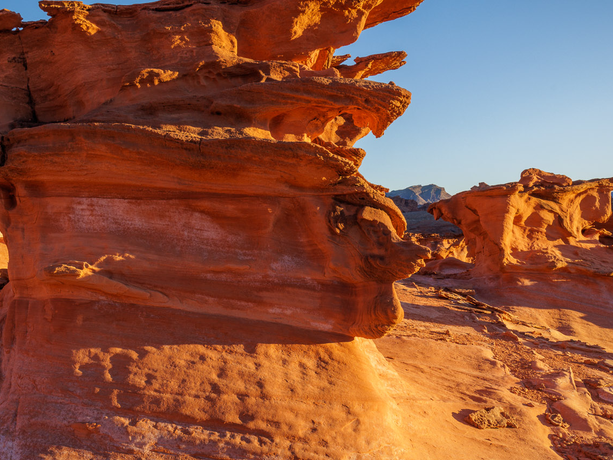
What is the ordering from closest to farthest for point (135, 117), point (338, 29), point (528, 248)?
point (135, 117) → point (338, 29) → point (528, 248)

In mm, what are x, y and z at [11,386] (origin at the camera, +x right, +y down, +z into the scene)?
(-3195, 1691, 4927)

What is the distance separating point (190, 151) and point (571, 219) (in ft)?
41.0

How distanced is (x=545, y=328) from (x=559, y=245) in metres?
3.03

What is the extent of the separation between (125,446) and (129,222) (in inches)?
88.1

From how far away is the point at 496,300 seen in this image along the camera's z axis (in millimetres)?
13385

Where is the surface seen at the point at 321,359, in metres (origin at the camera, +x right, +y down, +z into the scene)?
(0.14, 1.34, 5.17)

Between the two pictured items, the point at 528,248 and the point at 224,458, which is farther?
the point at 528,248

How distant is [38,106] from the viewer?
6075 millimetres

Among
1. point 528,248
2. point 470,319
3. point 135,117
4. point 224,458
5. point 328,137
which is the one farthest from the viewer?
point 528,248

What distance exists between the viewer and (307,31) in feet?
21.3

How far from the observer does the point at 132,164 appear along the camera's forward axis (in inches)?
194

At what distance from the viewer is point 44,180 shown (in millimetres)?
5094

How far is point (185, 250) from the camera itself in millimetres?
5121

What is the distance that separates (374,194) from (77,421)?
12.2ft

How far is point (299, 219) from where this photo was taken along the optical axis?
5342 mm

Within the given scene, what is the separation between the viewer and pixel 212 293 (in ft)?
16.8

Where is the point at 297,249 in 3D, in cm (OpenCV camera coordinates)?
(-13, 21, 534)

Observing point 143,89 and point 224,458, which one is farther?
point 143,89

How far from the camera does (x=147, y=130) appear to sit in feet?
15.7

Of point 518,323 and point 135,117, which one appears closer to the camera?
point 135,117

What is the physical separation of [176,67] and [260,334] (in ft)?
10.4

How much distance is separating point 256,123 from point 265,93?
0.35 meters
